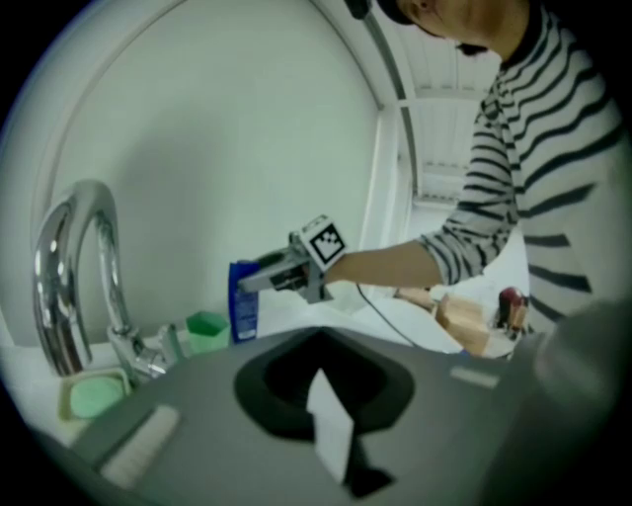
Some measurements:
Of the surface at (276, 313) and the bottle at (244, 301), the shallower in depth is the bottle at (244, 301).
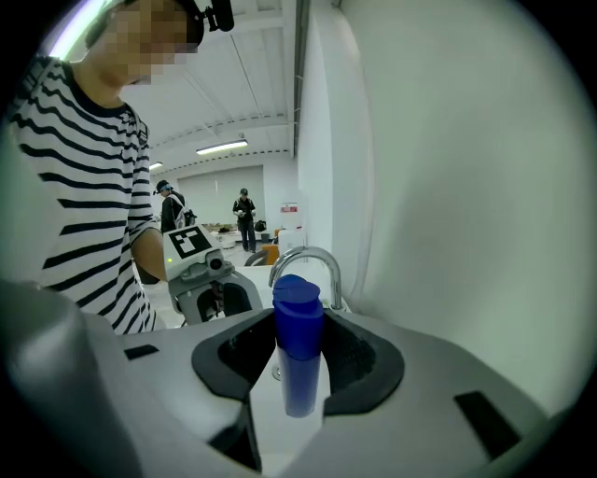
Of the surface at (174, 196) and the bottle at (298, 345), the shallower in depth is the bottle at (298, 345).
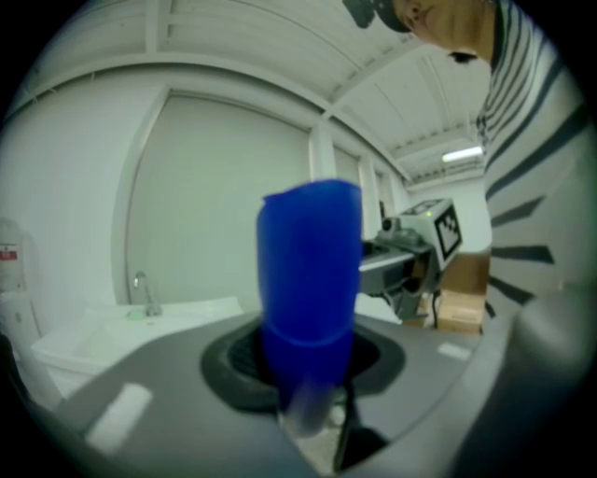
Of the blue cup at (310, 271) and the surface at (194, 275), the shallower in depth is the blue cup at (310, 271).
